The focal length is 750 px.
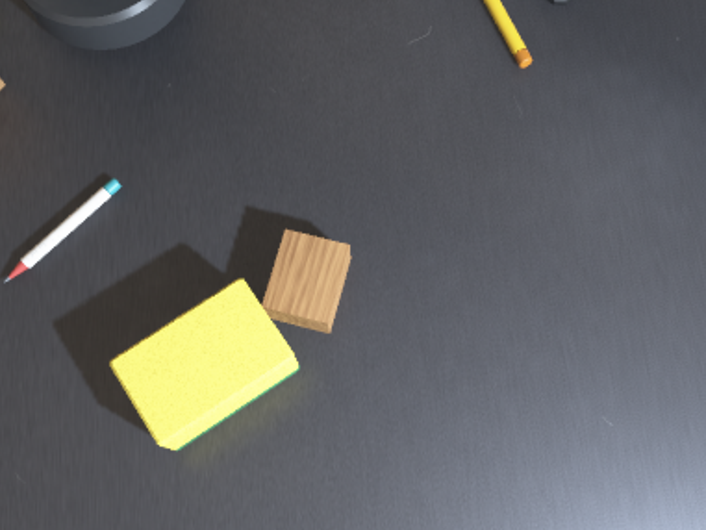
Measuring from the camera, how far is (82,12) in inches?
20.79

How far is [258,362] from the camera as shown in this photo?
0.441 m

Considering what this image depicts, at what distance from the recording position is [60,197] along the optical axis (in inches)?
20.55

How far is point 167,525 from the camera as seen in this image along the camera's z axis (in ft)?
1.476

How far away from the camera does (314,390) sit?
1.560 feet

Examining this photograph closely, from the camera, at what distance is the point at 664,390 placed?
472mm
